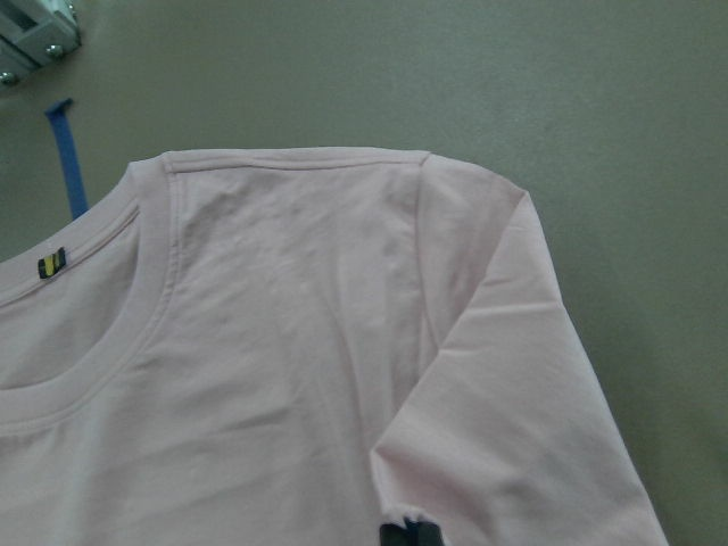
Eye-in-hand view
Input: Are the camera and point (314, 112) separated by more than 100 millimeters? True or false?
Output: True
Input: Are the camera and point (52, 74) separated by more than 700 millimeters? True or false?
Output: False
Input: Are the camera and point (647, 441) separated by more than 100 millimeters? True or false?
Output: True
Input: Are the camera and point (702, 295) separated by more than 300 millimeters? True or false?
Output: False
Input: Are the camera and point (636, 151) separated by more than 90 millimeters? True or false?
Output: True
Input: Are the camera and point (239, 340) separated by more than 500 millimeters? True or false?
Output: False
